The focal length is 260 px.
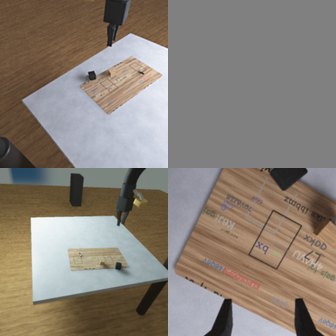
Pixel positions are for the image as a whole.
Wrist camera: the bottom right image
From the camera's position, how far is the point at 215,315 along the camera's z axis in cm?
41.0

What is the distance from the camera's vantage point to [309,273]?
1.270 ft

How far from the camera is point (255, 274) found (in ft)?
1.28

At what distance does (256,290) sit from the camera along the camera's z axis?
39.6cm

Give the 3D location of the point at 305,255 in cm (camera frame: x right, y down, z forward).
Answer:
(7.8, 0.5, 38.1)

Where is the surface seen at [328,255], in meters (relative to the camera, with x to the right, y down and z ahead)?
(0.112, 0.005, 0.380)

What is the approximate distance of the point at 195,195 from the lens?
14.54 inches

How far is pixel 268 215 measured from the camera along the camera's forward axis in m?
0.37

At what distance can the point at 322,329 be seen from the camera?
16.04 inches

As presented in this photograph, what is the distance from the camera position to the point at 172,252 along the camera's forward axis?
38.9 centimetres

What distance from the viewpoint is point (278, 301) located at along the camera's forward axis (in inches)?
15.71
